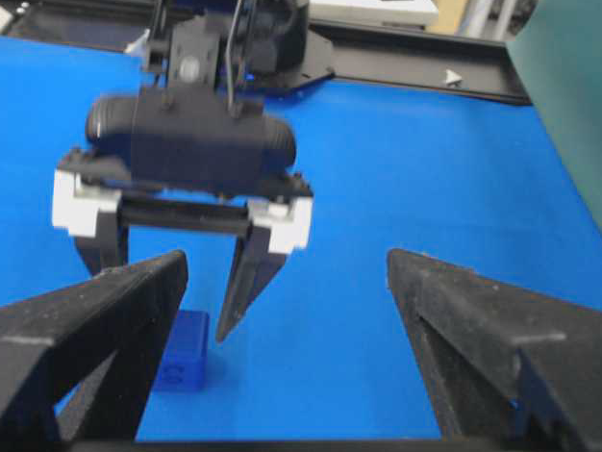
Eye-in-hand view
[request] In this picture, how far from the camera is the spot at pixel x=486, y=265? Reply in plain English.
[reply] Maybe 0.555 m.
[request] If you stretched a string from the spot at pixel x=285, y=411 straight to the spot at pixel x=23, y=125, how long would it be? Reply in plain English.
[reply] I get 0.380 m.
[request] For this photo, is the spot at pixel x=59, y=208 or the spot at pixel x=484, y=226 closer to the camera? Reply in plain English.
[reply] The spot at pixel x=59, y=208, I think.
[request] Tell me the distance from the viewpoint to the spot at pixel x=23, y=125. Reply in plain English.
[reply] I'd say 0.593 m.
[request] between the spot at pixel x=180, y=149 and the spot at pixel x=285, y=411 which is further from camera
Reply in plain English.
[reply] The spot at pixel x=285, y=411 is the more distant one.
